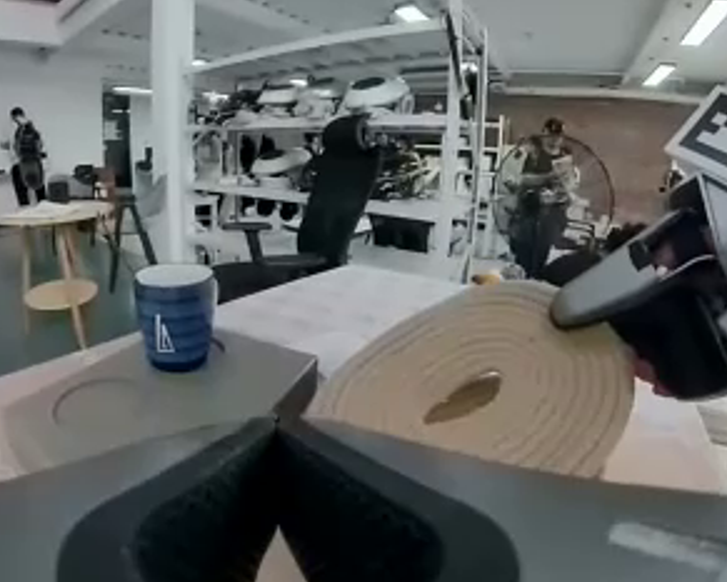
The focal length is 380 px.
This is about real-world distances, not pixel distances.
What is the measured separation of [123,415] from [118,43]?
5.398 metres

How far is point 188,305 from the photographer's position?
0.993 ft

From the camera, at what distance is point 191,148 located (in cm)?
248.6

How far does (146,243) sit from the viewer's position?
7.369 ft

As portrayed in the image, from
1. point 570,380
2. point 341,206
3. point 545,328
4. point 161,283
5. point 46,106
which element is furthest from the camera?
point 46,106

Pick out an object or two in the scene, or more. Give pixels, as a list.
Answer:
- lid (493,378)

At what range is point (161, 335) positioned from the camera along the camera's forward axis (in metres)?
0.300

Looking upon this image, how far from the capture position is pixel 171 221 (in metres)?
2.522

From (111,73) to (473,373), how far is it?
6.475 m

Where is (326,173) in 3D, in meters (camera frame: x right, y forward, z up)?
(-0.158, 1.623, 0.524)

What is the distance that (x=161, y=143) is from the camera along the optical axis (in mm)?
2345

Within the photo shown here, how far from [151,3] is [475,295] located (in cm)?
393.9

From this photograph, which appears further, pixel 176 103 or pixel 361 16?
pixel 361 16

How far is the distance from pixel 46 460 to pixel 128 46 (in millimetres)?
5542

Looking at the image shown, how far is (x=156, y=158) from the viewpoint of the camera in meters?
2.418

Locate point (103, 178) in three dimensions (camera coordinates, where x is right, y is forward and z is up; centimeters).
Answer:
(-398.8, 473.4, 167.5)

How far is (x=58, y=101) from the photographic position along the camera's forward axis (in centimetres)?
369.6

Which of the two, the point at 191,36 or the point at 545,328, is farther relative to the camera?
the point at 191,36
